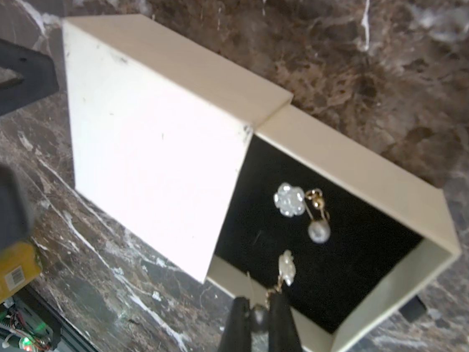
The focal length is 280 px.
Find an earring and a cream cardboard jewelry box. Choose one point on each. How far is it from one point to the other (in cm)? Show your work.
Earring: pixel (317, 229), depth ≈ 10.1 cm
Cream cardboard jewelry box: pixel (192, 136), depth ≈ 9.3 cm
Difference across the image ≈ 5.3 cm
Depth difference = 10.1 − 9.3 = 0.8 cm
Straight-line distance = √(difference across the image² + depth difference²) = √(5.3² + 0.8²) = 5.4 cm
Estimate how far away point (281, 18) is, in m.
0.104
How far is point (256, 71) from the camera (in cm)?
11.6
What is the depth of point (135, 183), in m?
0.116
